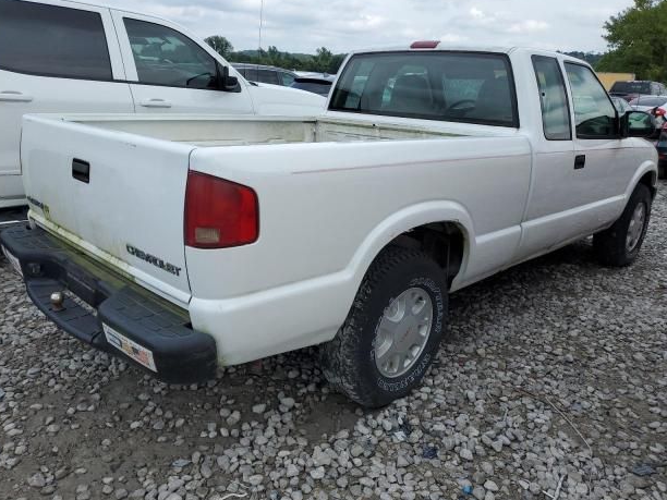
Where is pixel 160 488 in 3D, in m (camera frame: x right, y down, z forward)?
(-0.67, 0.93, 2.19)

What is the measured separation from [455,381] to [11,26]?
4.01m

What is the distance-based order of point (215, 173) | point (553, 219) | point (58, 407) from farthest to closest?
point (553, 219), point (58, 407), point (215, 173)

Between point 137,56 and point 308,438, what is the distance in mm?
3763

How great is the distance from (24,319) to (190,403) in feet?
4.82

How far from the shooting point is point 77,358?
3040mm

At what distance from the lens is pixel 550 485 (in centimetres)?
233

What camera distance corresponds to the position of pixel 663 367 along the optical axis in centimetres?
331

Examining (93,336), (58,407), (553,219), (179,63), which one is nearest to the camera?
(93,336)

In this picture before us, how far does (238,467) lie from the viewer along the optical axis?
2.32 metres

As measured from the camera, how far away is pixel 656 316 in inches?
158

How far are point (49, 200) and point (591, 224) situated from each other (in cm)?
363

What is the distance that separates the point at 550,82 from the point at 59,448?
339cm

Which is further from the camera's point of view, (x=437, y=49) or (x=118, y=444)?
(x=437, y=49)

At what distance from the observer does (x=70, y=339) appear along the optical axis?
3245 mm

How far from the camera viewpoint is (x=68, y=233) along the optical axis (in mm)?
2632

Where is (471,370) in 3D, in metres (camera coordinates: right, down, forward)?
(0.77, 0.68, 3.13)

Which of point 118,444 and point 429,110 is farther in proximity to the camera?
point 429,110

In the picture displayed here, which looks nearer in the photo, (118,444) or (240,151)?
(240,151)

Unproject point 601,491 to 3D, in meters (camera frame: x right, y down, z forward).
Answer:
(1.11, 1.00, 2.31)

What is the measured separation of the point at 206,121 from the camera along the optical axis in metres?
3.63

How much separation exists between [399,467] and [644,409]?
1437 millimetres

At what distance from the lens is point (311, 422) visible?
2.62 m
